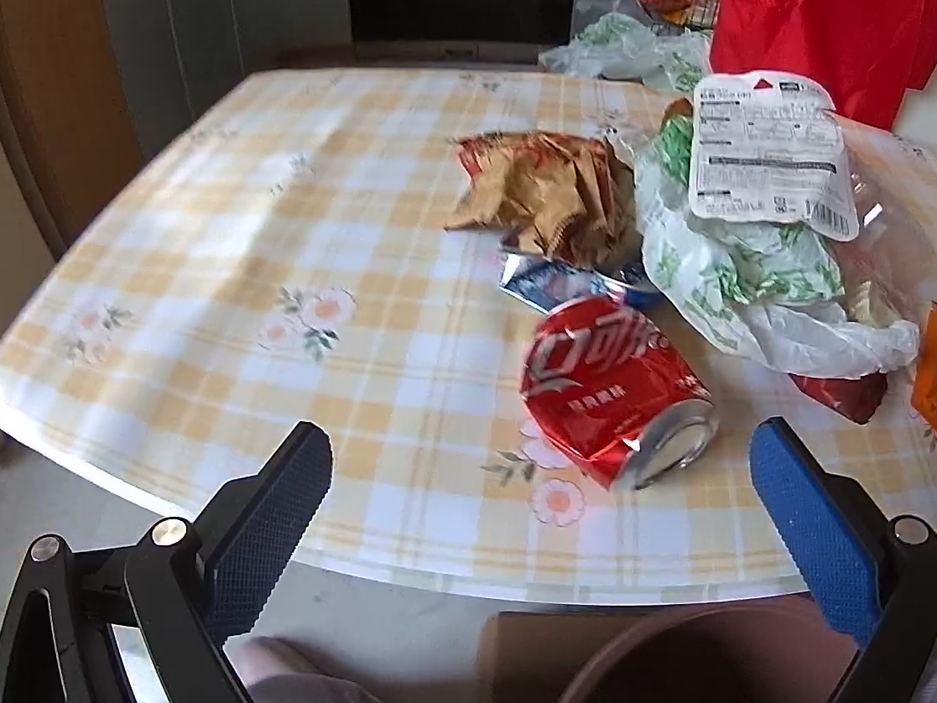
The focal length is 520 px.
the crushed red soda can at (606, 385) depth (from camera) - 10.5 inches
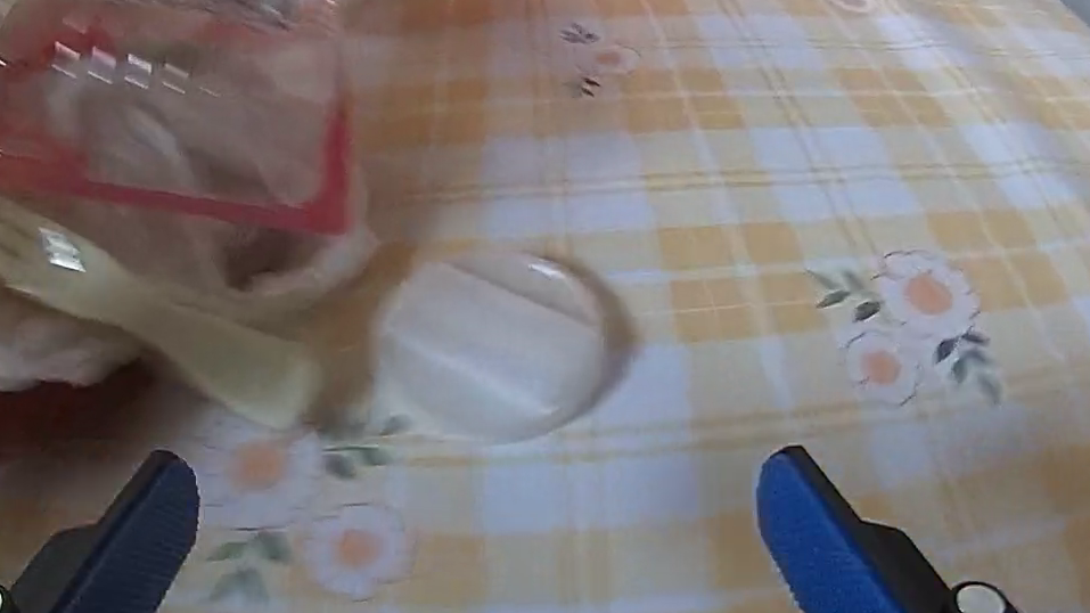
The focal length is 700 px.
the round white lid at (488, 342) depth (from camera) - 8.1 inches
